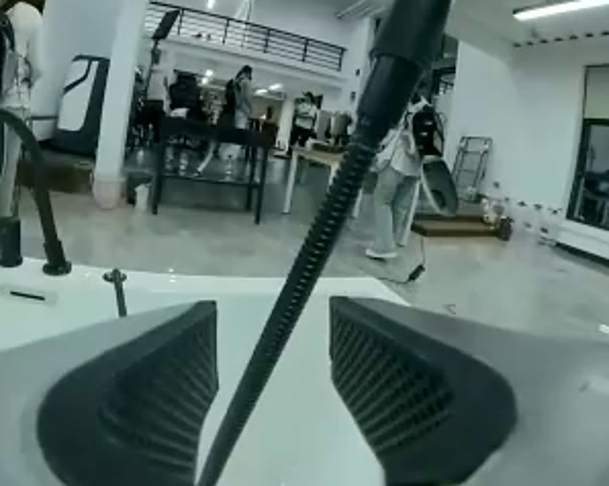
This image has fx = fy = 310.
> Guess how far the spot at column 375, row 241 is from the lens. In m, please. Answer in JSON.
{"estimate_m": 2.70}
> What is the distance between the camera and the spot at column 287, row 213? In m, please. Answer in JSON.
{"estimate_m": 3.36}
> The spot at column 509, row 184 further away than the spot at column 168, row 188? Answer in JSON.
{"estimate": true}
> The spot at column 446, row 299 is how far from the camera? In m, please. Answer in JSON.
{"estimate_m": 2.18}
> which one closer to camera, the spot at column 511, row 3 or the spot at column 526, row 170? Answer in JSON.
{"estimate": "spot at column 511, row 3"}
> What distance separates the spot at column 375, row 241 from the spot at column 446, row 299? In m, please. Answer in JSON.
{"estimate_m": 0.77}
